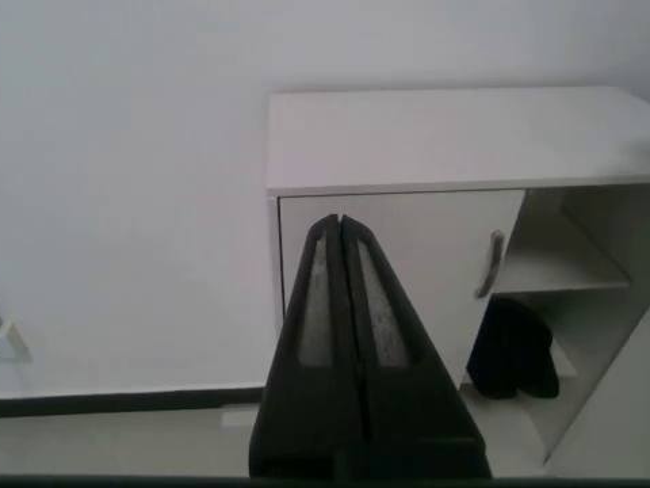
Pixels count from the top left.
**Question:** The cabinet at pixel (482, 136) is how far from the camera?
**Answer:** 463 mm

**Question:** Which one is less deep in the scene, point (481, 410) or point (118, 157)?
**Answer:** Point (118, 157)

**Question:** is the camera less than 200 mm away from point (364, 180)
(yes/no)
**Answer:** No

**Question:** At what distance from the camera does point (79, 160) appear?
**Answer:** 624 mm

